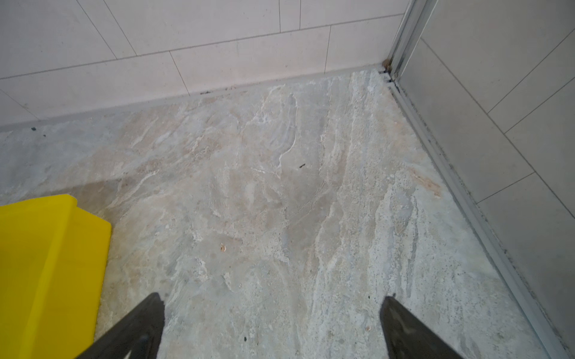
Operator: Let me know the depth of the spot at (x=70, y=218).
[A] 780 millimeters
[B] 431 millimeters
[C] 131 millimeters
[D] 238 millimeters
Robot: [D]
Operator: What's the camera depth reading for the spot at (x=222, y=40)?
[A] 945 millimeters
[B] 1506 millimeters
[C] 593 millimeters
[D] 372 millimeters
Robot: [D]
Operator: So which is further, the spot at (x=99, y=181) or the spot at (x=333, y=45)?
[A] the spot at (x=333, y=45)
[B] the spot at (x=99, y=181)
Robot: [A]
